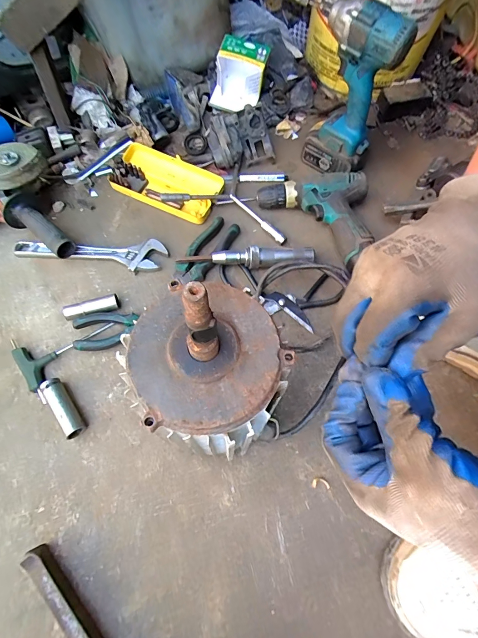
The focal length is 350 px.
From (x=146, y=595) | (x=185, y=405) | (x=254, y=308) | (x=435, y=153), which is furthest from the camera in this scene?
(x=435, y=153)

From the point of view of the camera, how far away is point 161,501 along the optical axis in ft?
1.377

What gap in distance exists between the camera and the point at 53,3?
0.443 m

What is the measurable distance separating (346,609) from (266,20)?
41.93 inches

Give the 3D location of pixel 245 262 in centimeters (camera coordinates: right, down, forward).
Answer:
(1.1, -9.3, 57.0)

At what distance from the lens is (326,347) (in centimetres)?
52.4

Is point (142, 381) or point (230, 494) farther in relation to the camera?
point (230, 494)

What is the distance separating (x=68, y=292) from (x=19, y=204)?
0.495 ft

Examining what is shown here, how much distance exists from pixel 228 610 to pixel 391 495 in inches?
11.26

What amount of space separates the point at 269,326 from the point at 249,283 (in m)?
0.283

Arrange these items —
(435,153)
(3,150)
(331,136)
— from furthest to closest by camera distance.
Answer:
1. (435,153)
2. (331,136)
3. (3,150)

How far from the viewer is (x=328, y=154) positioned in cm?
64.5

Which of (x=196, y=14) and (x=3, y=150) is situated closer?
(x=3, y=150)

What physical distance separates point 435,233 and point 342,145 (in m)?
0.482

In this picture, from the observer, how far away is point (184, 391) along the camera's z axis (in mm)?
274

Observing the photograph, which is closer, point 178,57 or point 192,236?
point 192,236

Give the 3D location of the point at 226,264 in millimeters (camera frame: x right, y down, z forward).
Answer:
(-21, -88, 568)

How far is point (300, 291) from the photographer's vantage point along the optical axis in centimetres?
56.9

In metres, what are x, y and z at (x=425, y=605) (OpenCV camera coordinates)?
(0.187, 0.287, 0.350)

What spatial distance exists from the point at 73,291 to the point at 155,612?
426 millimetres

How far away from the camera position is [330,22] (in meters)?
0.494

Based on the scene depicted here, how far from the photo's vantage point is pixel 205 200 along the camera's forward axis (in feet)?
2.040

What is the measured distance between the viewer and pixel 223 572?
1.288 feet
